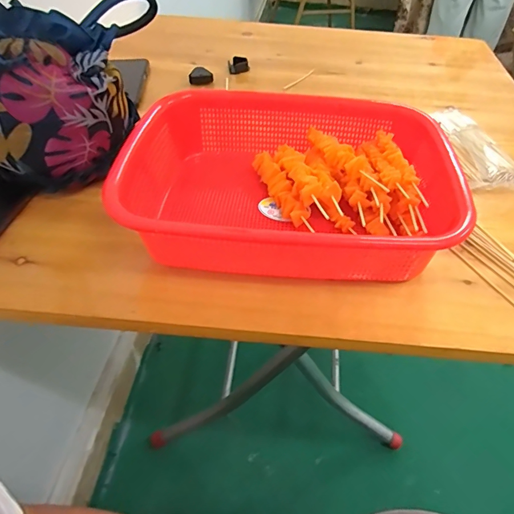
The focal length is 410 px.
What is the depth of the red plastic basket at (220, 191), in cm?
44.3
